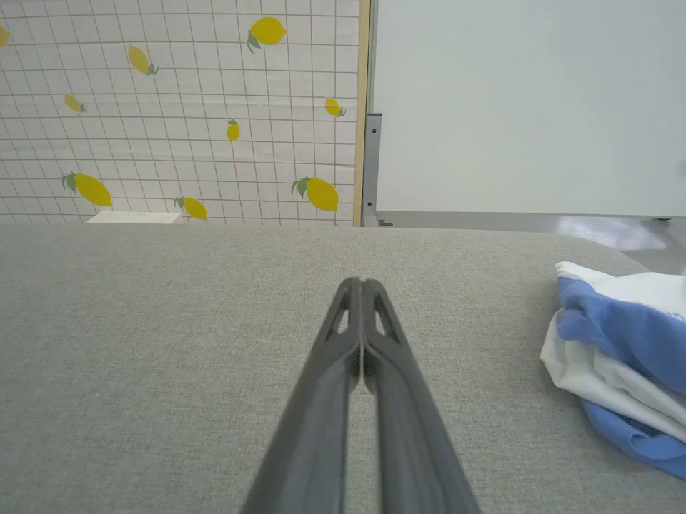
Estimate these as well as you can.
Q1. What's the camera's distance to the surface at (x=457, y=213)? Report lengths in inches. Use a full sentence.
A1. From where the picture was taken, the surface at (x=457, y=213) is about 44.5 inches away.

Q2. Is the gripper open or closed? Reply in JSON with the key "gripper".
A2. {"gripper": "closed"}

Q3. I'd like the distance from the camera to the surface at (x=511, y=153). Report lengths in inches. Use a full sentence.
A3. The distance from the camera to the surface at (x=511, y=153) is 40.0 inches.

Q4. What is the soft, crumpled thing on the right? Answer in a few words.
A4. Blue and white fabric

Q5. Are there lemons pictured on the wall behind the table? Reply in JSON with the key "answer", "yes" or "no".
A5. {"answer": "yes"}

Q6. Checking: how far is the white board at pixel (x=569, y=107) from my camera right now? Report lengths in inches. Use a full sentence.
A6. The white board at pixel (x=569, y=107) lies at roughly 37.2 inches from the camera.

